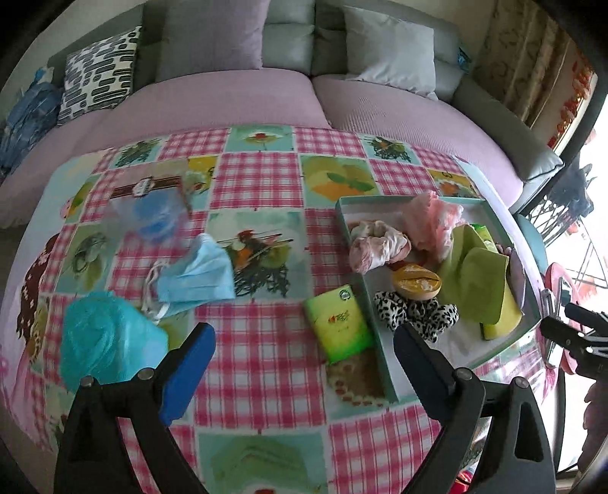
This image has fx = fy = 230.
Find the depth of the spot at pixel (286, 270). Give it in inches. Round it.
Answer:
10 in.
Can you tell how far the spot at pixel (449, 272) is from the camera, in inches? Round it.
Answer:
9 in.
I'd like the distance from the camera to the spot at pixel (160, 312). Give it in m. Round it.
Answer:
0.19 m.
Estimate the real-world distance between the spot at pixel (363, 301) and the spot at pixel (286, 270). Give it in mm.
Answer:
87 mm.
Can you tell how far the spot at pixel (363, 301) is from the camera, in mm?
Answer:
233 mm.
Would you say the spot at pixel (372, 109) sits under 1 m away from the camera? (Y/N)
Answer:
Y.
